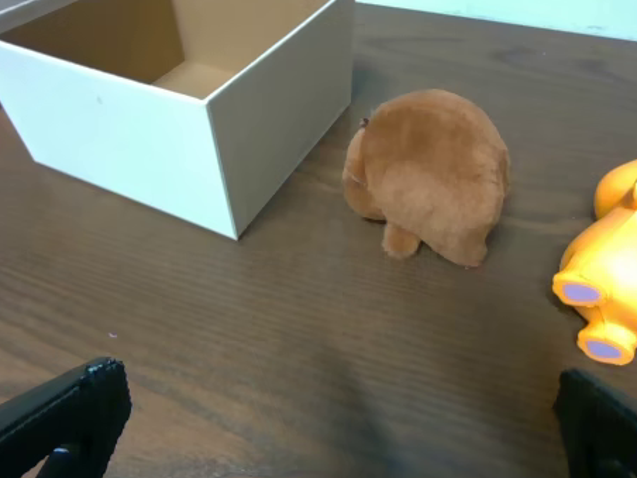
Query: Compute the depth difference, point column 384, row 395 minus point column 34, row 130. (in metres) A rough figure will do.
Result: -0.09 m
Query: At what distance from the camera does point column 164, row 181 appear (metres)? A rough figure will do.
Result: 0.28 m
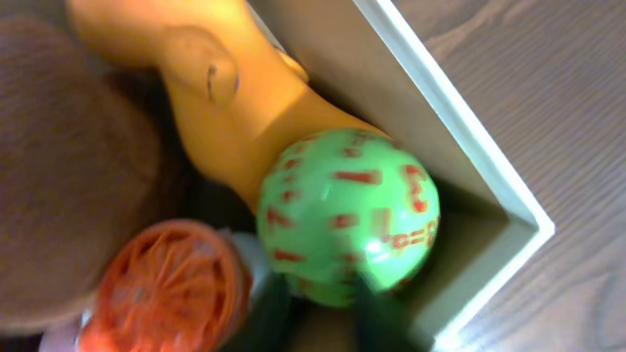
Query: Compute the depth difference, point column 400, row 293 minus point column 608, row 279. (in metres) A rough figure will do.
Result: -0.11 m
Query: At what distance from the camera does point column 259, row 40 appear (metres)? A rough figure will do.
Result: 0.12 m
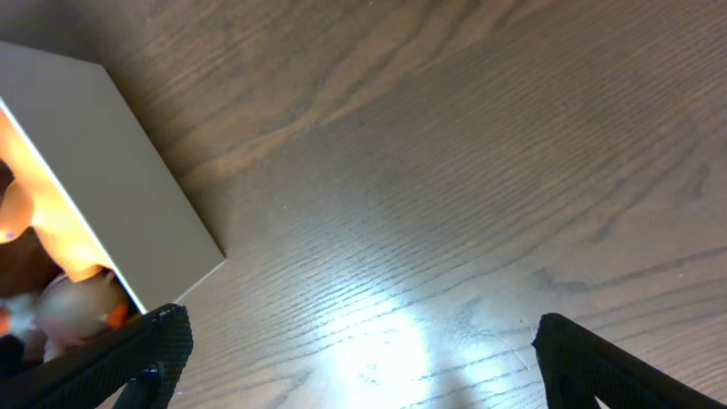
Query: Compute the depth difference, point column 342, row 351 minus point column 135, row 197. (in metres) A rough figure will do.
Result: 0.07 m
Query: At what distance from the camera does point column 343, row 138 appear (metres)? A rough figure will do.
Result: 0.29 m
